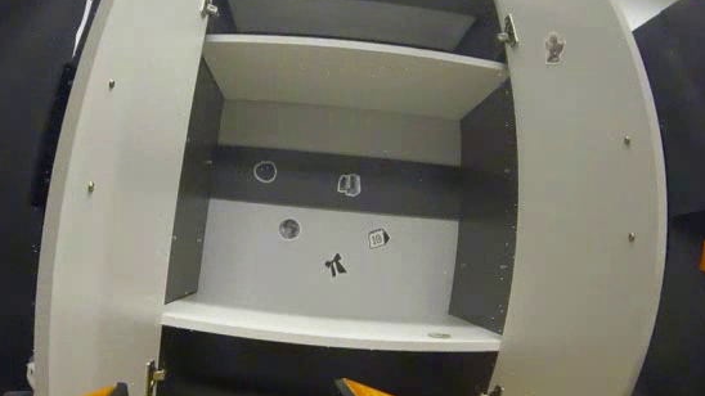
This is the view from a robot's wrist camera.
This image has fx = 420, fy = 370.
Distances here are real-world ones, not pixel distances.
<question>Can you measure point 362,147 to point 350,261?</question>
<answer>roughly 24.2 centimeters</answer>
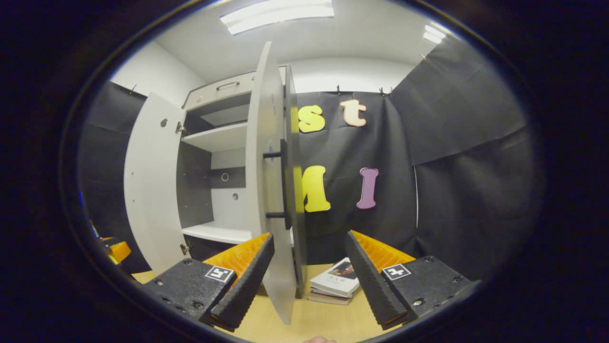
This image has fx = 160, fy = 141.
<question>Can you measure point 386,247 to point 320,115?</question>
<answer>roughly 103.6 centimeters</answer>
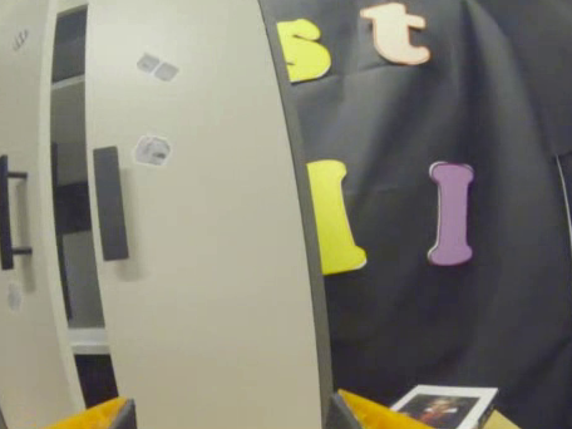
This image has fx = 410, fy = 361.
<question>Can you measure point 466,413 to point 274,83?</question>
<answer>roughly 66.1 centimeters</answer>
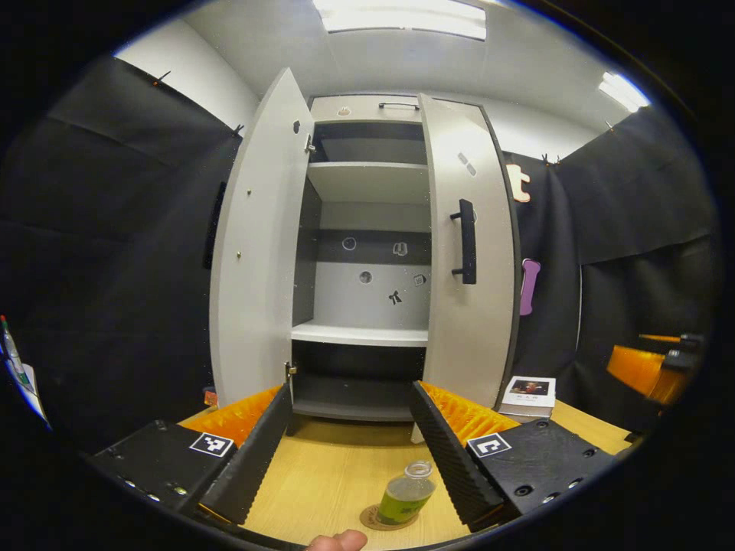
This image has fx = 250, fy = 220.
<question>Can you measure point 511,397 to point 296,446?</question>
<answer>roughly 61.1 centimeters</answer>
